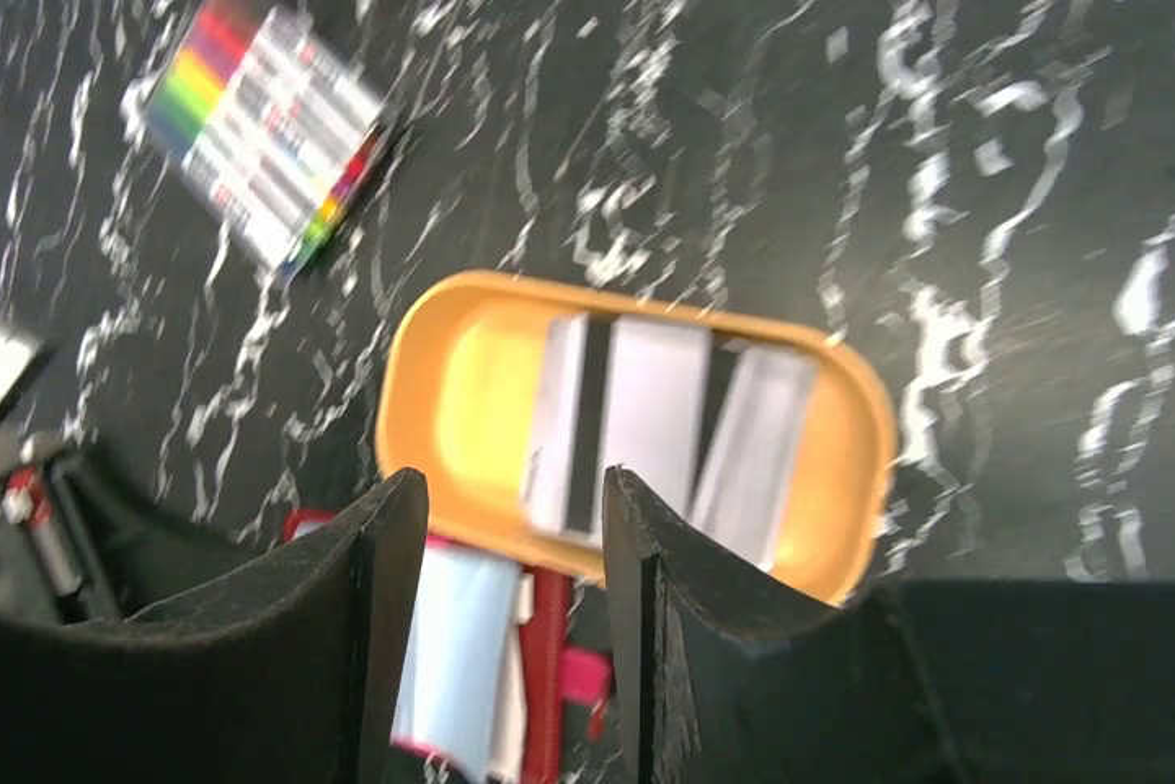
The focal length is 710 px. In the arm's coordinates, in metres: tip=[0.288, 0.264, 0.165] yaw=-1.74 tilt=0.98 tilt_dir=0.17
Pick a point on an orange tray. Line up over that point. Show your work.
Orange tray: at (470, 335)
Going straight down, the gripper lands at: (670, 454)
Gap right in the image ≈ -0.093 m
Gap up in the image ≈ 0.050 m
Image right, in the arm's axes = (cos(yaw), sin(yaw)) = (cos(-1.74), sin(-1.74)) = (-0.168, -0.986)
Image up, in the arm's axes = (-sin(yaw), cos(yaw)) = (0.986, -0.168)
Move = gap right × image right + gap up × image up = -0.093 × (-0.168, -0.986) + 0.050 × (0.986, -0.168) = (0.065, 0.083) m
Goal = tip + move = (0.288, 0.264) + (0.065, 0.083) = (0.353, 0.347) m
Distance to move = √(0.065² + 0.083²) = 0.105 m
Lined up before moving (within 0.02 m)? 0.105 ≥ 0.02, so no
